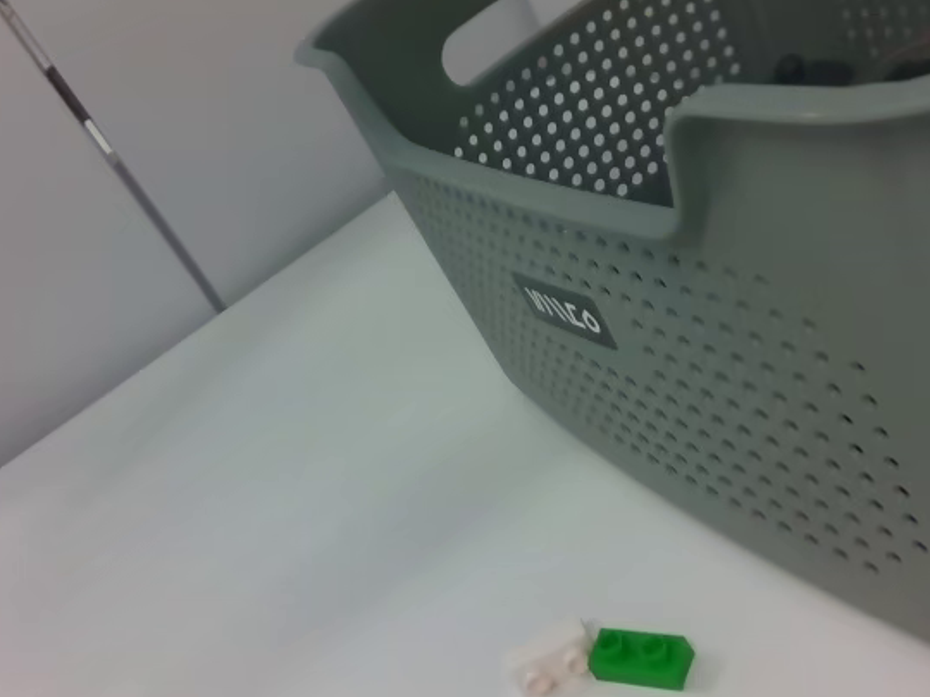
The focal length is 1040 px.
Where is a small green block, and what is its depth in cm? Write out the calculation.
Location: (634, 658)
Opposite edges: (593, 652), (689, 665)
Size in the image = √((689 − 593)² + (665 − 652)²) = 97 px
Actual size ≈ 3.2 cm
Distance = focal length × actual size ÷ size in the image = 1040 × 3.2 ÷ 97 = 34.3 cm
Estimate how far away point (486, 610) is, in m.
0.413
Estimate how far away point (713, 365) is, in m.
0.289
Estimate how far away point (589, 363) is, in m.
0.367
